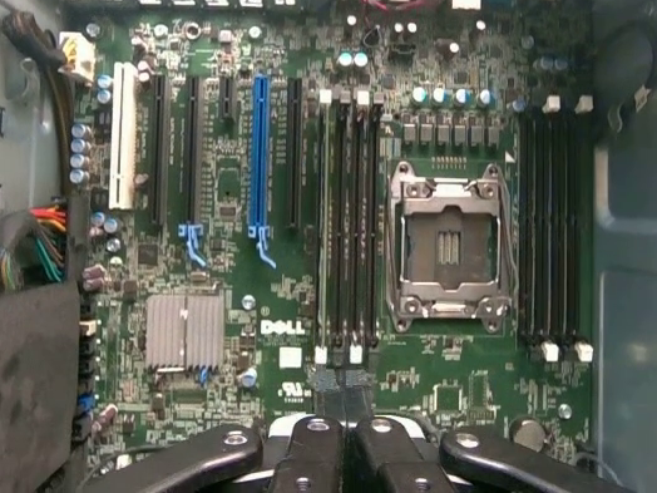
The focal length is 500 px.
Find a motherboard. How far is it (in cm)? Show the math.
Pixel: (311, 226)
Edges: (90, 230), (589, 225)
Size in the image = sqrt((589 - 90)^2 + (230 - 225)^2) = 499 px
Real size: about 30.6 cm
Distance = focal length * real size / size in the image = 500 * 30.6 / 499 = 30.7 cm
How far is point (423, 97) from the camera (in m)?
0.302
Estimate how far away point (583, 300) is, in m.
0.306
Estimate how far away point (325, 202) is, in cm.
30.2
